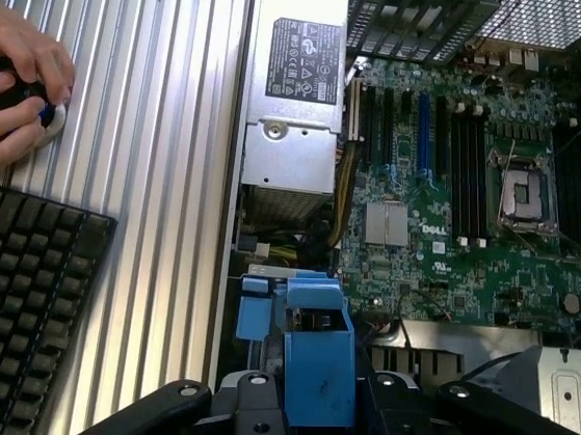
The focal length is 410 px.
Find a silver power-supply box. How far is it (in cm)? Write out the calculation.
Position in the image: (293, 91)
Edges: (247, 76), (343, 81)
Span in the image = √((343 − 247)² + (81 − 76)²) = 96 px
True span ≈ 6.8 cm
Distance = focal length × true span / span in the image = 410 × 6.8 / 96 = 29.0 cm
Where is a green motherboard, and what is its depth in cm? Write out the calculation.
Position in the image: (510, 271)
Edges: (467, 323), (485, 72)
Span in the image = √((485 − 467)² + (323 − 72)²) = 252 px
True span ≈ 28.1 cm
Distance = focal length × true span / span in the image = 410 × 28.1 / 252 = 45.7 cm
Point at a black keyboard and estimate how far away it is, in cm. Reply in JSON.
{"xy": [21, 278], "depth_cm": 36.2}
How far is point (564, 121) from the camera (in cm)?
46.6
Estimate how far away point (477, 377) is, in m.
0.393
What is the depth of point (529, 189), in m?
0.448
